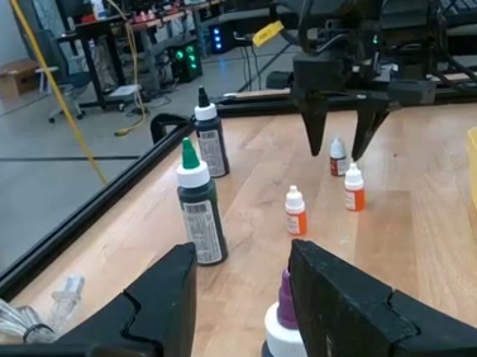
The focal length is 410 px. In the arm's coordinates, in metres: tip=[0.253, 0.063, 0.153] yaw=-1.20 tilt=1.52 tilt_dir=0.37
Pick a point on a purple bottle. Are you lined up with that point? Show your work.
Purple bottle: pixel (284, 343)
Where the gripper would land if it went straight down: below the picture
Error right in the picture ~ 0.015 m
Error up in the picture ~ 0.068 m
Picture right, in the arm's axes = (cos(yaw), sin(yaw)) = (cos(-1.20), sin(-1.20)) = (0.362, -0.932)
Picture up, in the arm's axes = (-sin(yaw), cos(yaw)) = (0.932, 0.362)
Move = error right * picture right + error up * picture up = 0.015 * (0.362, -0.932) + 0.068 * (0.932, 0.362) = (0.069, 0.011) m
Target = tip + move = (0.253, 0.063) + (0.069, 0.011) = (0.322, 0.074) m
Distance to move = sqrt(0.069**2 + 0.011**2) = 0.070 m
Lined up (within 0.02 m)? 0.070 >= 0.02, so no
